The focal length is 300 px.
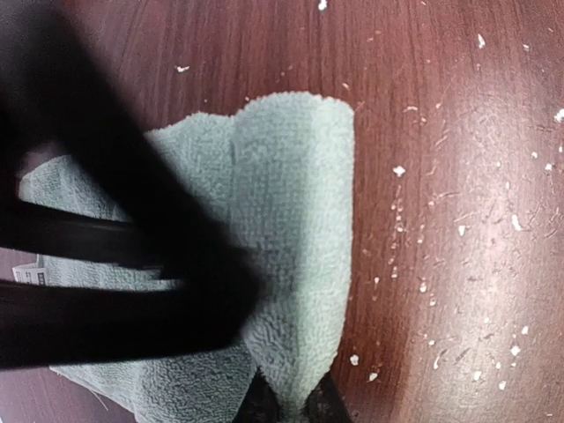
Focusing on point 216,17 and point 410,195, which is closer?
point 410,195

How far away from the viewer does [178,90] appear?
4.63 inches

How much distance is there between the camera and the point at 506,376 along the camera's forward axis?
0.265 ft

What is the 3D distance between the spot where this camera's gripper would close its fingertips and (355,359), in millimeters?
23

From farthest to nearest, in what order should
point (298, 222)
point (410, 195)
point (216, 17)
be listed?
point (216, 17) > point (410, 195) > point (298, 222)

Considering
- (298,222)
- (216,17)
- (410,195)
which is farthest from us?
(216,17)

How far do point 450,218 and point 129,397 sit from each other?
15.7 centimetres

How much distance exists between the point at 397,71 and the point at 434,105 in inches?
0.70

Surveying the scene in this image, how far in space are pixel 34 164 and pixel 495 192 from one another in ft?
0.859

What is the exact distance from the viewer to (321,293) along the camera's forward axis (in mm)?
70

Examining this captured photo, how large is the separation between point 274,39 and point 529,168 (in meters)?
0.108

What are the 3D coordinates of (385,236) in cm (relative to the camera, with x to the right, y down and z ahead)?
(3.2, 0.5, 9.5)

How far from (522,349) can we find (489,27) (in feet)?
0.403

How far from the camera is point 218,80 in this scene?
11.2 centimetres

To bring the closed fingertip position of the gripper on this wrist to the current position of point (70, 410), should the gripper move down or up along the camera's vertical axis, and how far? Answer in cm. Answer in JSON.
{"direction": "down", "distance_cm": 9.7}

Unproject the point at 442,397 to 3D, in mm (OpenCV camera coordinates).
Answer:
(58, 66, 88)

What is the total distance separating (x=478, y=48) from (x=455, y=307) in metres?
0.095

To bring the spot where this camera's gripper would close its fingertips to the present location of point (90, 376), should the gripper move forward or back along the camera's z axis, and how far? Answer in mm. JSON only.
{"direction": "forward", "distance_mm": 26}

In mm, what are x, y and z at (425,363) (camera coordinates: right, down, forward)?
(49, 51, 90)

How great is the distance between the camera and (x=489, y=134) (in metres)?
0.083

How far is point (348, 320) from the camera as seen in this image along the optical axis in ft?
0.323

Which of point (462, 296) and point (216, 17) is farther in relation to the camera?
point (216, 17)

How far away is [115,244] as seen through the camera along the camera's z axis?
0.065m

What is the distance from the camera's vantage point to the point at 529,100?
0.255 feet

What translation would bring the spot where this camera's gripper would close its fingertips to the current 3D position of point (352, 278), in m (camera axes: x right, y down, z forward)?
(0.020, -0.033, 0.005)

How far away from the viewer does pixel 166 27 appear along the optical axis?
12.1cm
